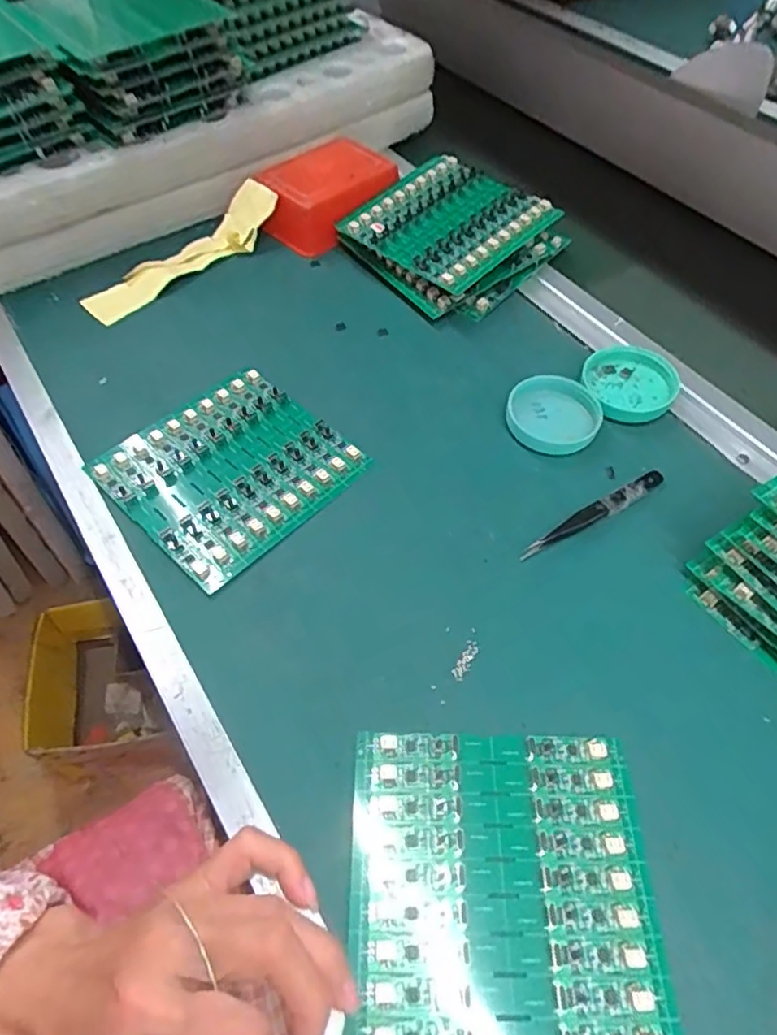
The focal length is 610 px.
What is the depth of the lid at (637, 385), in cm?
45.0
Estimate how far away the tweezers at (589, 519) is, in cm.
38.6
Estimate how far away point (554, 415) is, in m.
0.42
